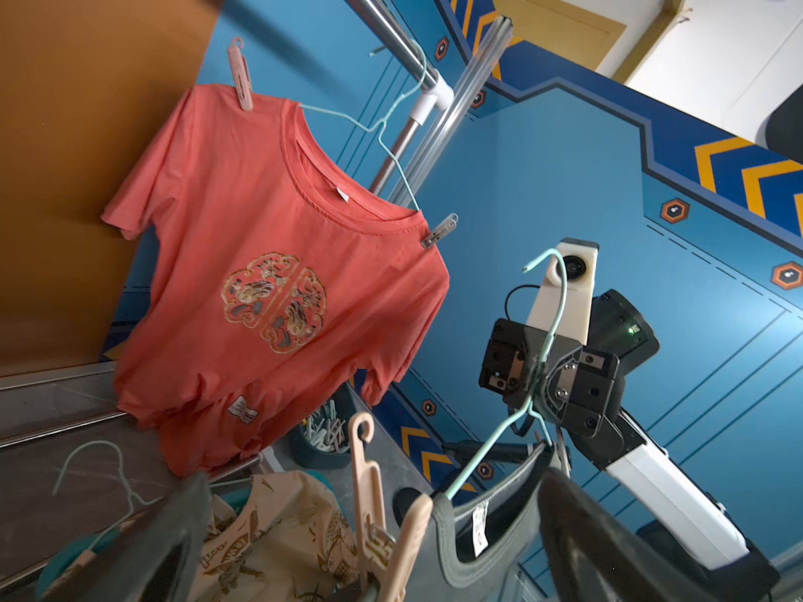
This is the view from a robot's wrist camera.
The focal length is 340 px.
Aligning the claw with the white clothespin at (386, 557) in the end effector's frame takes 0 centimeters right and 6 centimeters down.
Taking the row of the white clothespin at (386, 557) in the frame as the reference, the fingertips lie above it.
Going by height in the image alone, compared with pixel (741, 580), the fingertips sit higher.
